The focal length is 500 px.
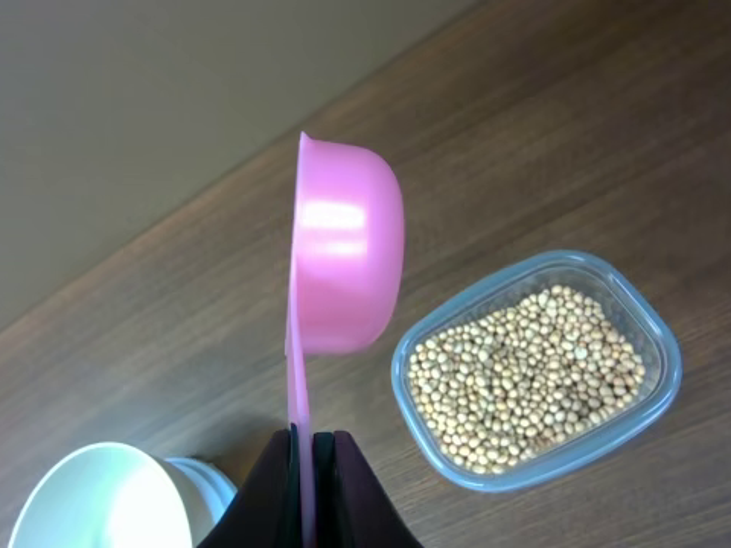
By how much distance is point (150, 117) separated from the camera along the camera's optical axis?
17.54 inches

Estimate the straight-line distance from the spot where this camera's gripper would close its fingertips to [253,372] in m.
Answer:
0.370

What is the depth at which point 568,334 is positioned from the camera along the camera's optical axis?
0.351 metres

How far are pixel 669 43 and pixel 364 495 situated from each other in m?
0.511

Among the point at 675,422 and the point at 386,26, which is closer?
the point at 675,422

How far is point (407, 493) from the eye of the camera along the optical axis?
0.375 meters

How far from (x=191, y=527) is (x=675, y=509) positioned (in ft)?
1.007

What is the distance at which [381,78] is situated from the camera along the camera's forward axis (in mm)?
530

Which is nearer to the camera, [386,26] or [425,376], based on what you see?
[425,376]

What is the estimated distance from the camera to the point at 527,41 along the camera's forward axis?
1.611ft

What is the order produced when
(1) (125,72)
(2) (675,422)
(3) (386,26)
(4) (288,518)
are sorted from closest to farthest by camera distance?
(4) (288,518), (2) (675,422), (1) (125,72), (3) (386,26)

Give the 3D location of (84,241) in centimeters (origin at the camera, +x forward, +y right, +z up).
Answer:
(52.6, -31.8, 3.7)

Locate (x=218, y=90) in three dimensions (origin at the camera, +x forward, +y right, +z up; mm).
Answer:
(460, -141, 176)

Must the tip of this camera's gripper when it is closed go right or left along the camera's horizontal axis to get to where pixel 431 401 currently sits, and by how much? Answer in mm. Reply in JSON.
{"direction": "right", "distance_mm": 52}

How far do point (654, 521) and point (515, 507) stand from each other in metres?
0.081

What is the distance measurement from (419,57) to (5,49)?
378 mm

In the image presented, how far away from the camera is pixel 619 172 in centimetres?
41.8

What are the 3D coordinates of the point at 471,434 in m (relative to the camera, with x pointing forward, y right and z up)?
(0.313, 0.064, -0.099)

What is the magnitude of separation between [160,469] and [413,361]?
0.622ft

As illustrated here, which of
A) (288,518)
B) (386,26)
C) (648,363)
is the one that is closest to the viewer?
(288,518)

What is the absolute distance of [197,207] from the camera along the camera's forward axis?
21.39 inches

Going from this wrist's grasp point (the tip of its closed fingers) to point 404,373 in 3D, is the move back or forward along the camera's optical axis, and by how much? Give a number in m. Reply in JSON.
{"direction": "forward", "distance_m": 0.243}

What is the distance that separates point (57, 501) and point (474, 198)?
1.388 feet

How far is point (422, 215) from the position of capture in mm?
456

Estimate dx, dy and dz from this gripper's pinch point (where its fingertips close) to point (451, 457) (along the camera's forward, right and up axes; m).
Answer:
(0.217, 0.063, -0.079)

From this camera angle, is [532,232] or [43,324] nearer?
[532,232]

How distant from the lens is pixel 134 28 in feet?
1.232
